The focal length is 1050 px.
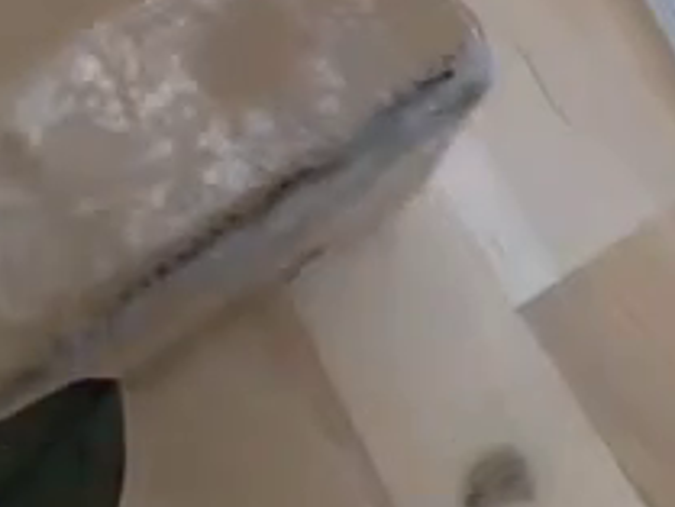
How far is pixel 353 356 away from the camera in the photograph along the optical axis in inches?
7.80

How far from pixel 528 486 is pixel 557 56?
0.082 metres

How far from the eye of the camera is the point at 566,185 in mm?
202

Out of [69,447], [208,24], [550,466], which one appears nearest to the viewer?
[69,447]

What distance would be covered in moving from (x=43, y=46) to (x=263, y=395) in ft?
0.338

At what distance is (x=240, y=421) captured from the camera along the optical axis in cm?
19.6

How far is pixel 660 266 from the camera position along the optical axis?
0.201 metres

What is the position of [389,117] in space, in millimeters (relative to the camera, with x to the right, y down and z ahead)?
(6, -14, 112)

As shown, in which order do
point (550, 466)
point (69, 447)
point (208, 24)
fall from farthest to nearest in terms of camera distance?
point (550, 466), point (208, 24), point (69, 447)

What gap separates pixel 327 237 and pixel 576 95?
0.205 feet

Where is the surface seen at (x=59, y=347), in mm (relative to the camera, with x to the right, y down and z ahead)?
(-29, 10, 109)

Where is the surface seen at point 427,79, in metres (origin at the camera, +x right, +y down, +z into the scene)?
(0.009, -0.018, 0.110)

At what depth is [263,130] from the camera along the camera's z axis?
0.108 m

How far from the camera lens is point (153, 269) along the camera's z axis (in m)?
0.108

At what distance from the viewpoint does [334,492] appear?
19.6 cm

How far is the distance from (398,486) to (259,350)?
0.036 metres

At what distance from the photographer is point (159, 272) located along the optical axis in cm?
10.9

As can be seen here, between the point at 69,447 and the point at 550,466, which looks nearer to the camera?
the point at 69,447

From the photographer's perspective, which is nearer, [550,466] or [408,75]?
[408,75]

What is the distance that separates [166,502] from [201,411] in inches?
0.70

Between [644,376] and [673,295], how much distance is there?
0.016 m

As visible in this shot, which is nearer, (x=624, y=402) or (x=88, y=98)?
(x=88, y=98)

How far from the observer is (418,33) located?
10.9cm
